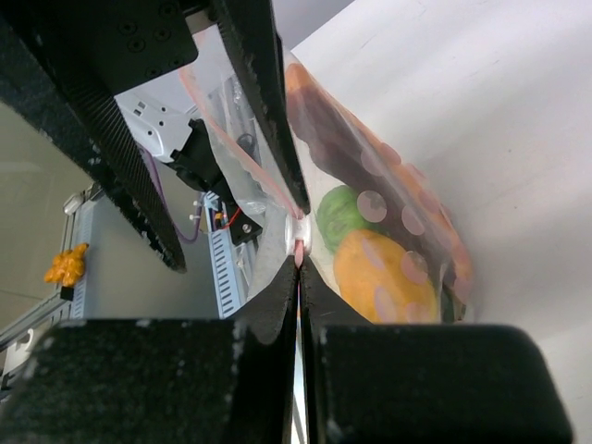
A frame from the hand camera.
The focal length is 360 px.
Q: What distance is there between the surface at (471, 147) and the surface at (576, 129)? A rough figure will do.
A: The distance is about 10 cm.
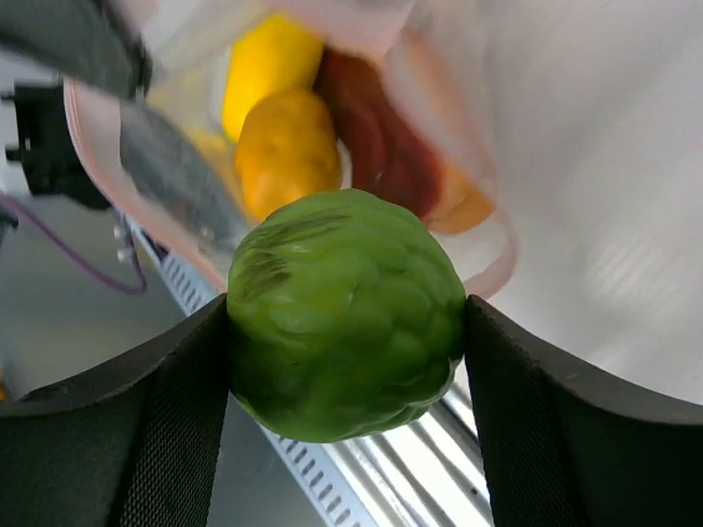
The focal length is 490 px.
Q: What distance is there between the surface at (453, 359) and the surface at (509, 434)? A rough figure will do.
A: The distance is about 3 cm.
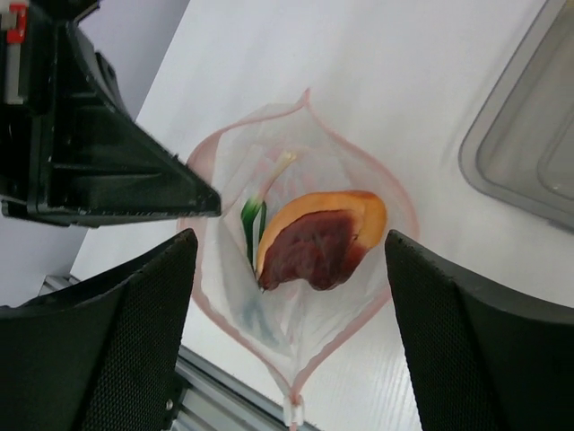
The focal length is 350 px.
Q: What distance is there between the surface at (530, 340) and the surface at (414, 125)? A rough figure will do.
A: The distance is about 42 cm.
